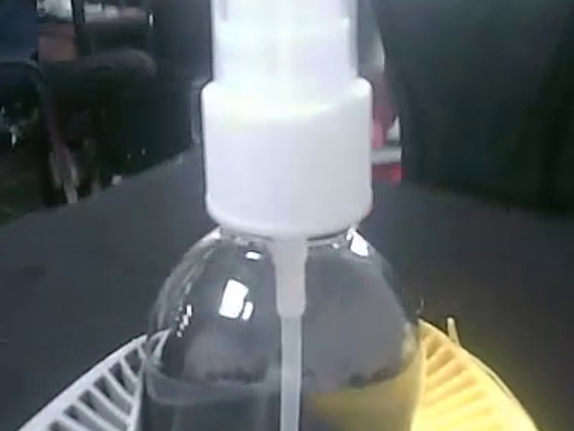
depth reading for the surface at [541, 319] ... 33.0 cm
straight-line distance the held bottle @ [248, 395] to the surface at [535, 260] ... 31.6 cm
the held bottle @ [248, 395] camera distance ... 9.3 cm
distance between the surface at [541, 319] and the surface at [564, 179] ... 19.0 cm
